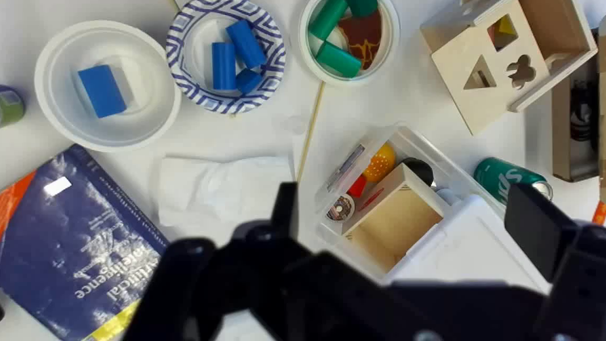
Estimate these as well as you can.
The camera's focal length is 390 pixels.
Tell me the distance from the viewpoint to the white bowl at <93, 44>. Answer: 48.6 cm
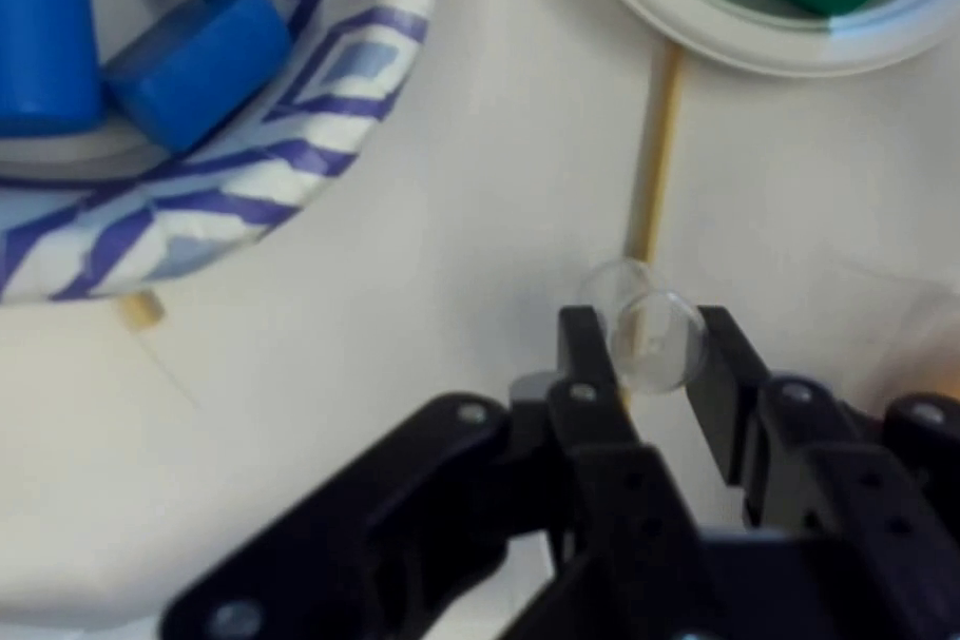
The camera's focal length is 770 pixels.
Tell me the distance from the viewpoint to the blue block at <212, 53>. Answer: 14.4 cm
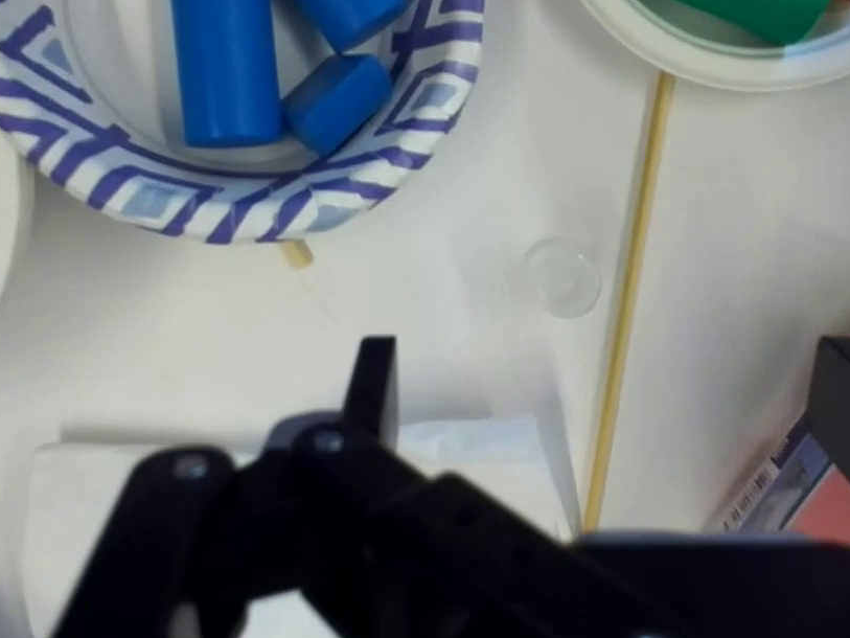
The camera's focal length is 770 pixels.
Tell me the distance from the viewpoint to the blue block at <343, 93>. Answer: 23.3 cm
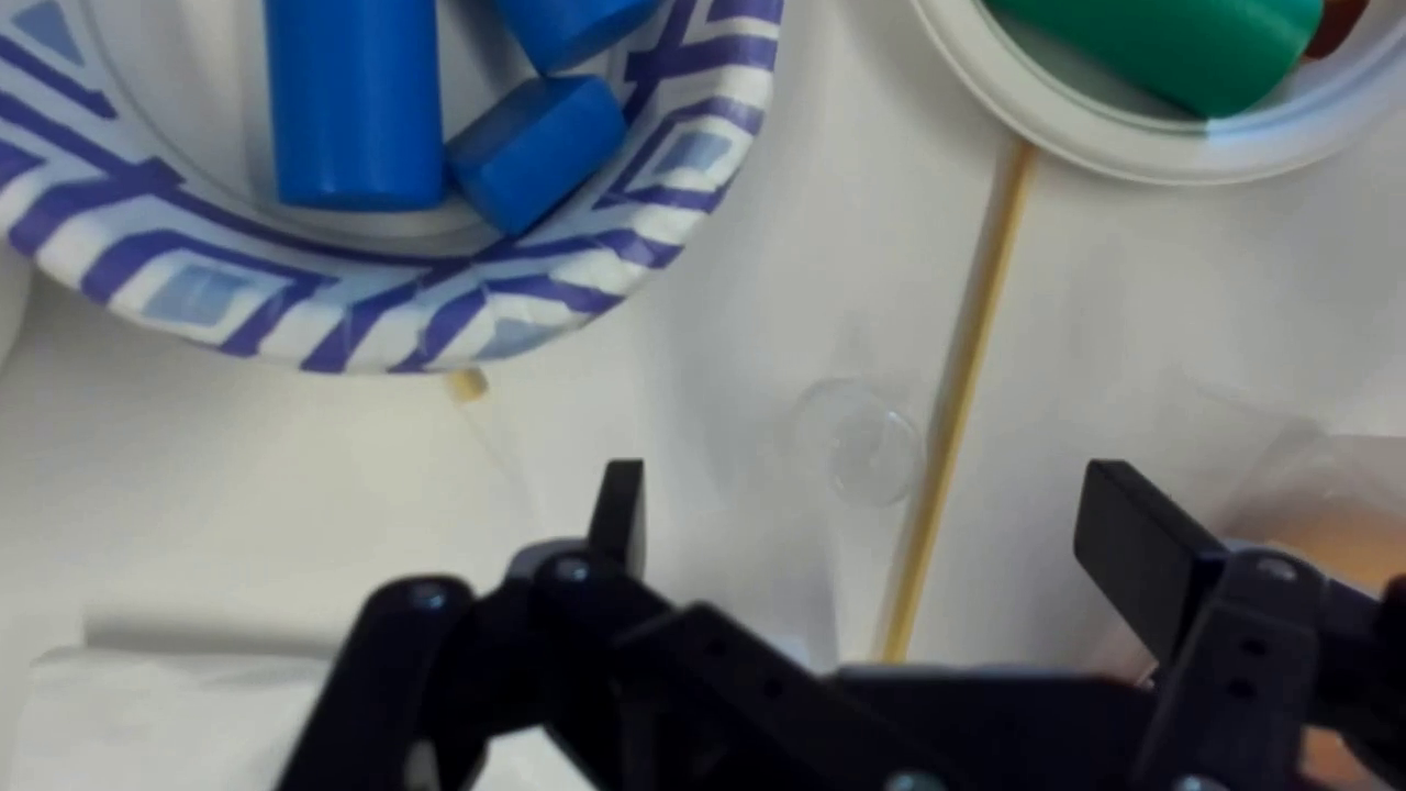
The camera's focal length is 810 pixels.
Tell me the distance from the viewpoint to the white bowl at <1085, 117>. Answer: 18.0 cm
